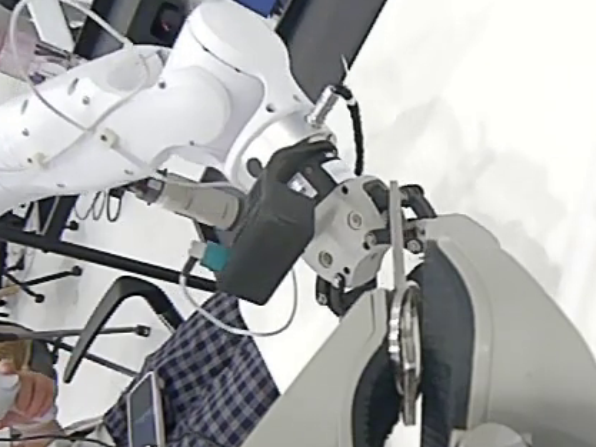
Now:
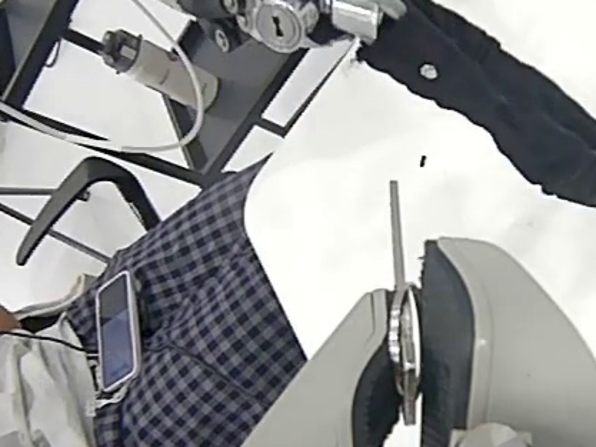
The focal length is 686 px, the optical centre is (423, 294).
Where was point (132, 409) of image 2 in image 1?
out of view
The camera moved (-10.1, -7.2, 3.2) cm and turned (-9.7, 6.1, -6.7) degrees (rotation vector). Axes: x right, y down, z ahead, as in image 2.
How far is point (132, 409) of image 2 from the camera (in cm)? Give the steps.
Match in image 1: out of view, so can't triangulate
Depth by eye ≈ 82.9 cm
